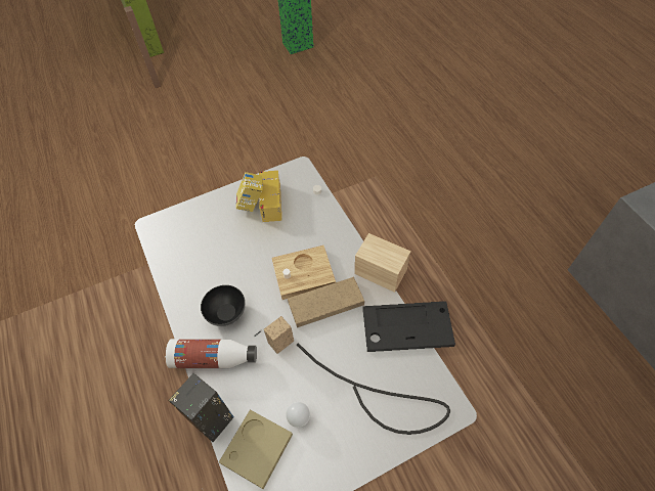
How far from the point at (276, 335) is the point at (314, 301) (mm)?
116
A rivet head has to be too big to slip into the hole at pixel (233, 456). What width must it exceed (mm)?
15
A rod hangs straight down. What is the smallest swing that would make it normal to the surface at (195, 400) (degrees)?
0
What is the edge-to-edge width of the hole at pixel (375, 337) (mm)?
19
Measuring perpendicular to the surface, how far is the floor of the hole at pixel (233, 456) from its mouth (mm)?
5
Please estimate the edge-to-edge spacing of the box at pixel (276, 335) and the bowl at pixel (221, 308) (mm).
63
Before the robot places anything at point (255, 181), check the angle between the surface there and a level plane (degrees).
24
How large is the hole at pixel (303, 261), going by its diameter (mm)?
38
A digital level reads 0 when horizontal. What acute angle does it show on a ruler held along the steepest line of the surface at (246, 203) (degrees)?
89
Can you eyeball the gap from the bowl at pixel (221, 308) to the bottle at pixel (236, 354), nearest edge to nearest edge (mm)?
26
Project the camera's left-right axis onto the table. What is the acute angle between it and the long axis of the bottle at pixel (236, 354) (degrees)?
1
